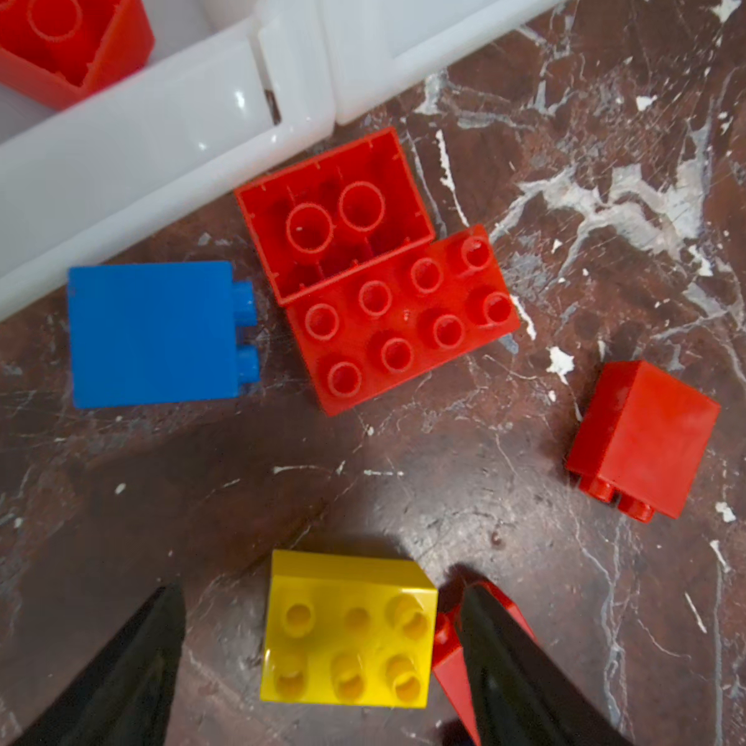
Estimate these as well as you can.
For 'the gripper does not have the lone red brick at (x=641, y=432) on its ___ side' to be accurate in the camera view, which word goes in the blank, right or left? left
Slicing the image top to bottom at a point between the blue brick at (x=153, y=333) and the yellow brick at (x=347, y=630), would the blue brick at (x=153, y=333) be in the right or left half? left
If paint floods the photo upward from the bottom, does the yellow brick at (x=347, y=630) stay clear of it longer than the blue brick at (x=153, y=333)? no
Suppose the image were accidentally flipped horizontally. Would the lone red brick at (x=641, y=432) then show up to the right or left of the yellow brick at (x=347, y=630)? left
